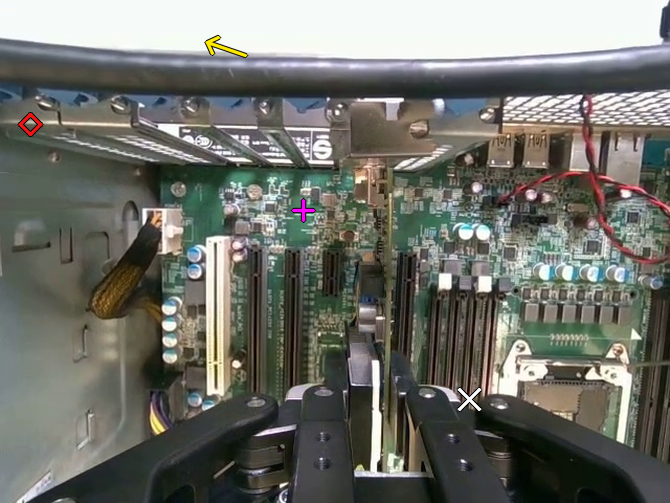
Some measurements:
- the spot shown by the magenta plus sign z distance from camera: 22.6 cm.
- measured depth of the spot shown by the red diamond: 11.4 cm.
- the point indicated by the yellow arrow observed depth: 7.1 cm.
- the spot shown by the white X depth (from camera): 23.2 cm.
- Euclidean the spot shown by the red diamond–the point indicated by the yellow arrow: 7.6 cm.
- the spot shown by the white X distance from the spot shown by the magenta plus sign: 14.2 cm.
